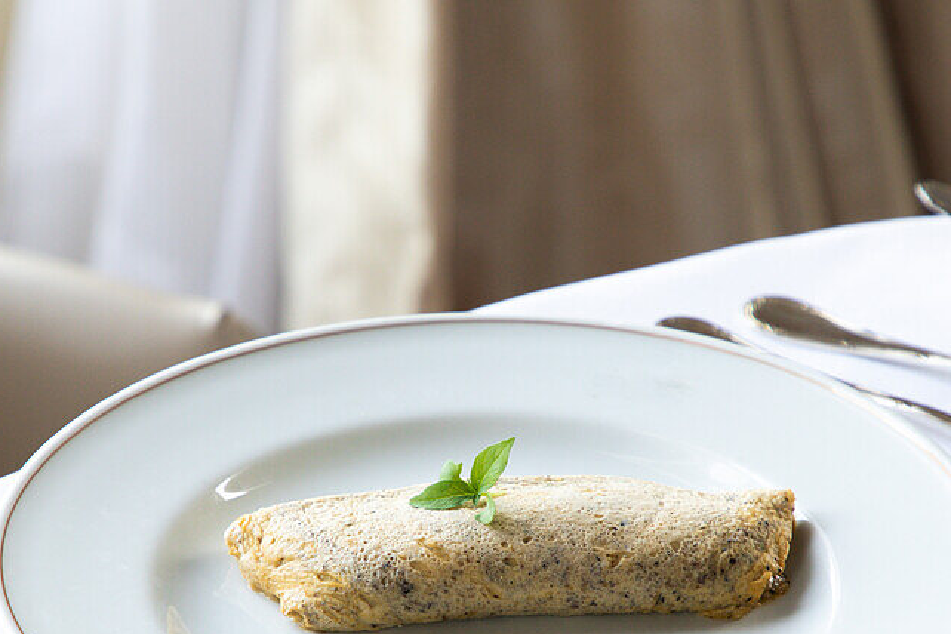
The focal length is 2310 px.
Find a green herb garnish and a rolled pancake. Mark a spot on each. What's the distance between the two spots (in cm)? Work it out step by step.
Green herb garnish: pixel (471, 485), depth ≈ 66.6 cm
Rolled pancake: pixel (517, 554), depth ≈ 65.2 cm
Difference in the image plane ≈ 2.4 cm
Depth difference = 66.6 − 65.2 = 1.4 cm
Straight-line distance = √(difference in the image plane² + depth difference²) = √(2.4² + 1.4²) = 2.8 cm
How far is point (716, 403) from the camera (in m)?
0.743
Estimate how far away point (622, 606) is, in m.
0.654
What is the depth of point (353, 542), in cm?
65.7
